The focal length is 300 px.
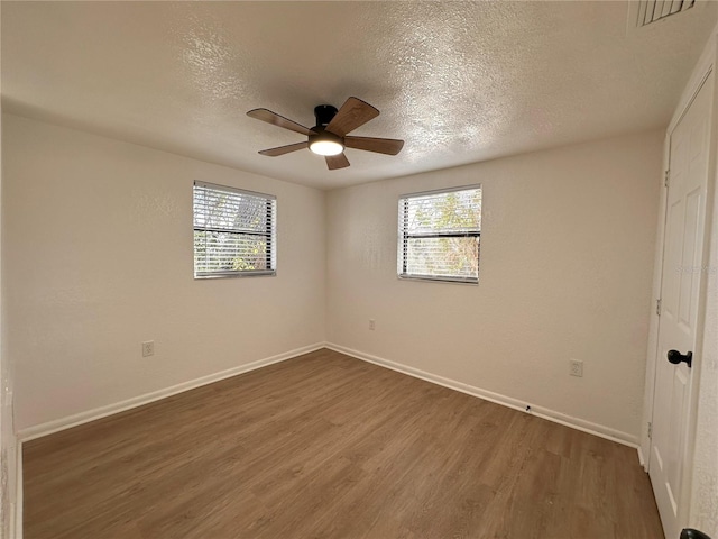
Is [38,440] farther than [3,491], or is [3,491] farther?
[38,440]

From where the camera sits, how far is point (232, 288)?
329 centimetres

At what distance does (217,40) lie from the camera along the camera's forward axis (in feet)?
4.31

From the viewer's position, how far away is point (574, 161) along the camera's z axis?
237 cm

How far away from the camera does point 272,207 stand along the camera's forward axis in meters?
3.64

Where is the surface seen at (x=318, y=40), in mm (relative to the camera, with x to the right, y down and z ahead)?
(-178, -991, 1303)

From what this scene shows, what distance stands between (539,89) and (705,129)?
2.35 feet

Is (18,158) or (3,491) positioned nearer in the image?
(3,491)

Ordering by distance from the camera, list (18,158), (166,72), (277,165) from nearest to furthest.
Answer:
(166,72), (18,158), (277,165)

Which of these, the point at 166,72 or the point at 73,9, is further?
the point at 166,72

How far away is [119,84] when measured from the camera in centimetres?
165

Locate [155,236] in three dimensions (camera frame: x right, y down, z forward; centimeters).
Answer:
(-183, -30, 270)

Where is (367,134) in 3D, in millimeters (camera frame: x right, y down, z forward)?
(62, -1002, 2227)

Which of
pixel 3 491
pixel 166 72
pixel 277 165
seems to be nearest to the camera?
pixel 3 491

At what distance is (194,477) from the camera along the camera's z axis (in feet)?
5.89

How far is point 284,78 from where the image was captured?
5.16ft

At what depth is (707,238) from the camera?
45.3 inches

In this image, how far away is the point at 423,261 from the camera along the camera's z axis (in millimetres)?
3346

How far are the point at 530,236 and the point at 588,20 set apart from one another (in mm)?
1695

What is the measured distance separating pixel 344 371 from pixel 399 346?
701 millimetres

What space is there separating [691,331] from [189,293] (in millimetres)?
3512

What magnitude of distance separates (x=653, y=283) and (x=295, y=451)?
8.92 feet

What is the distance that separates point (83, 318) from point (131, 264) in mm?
525
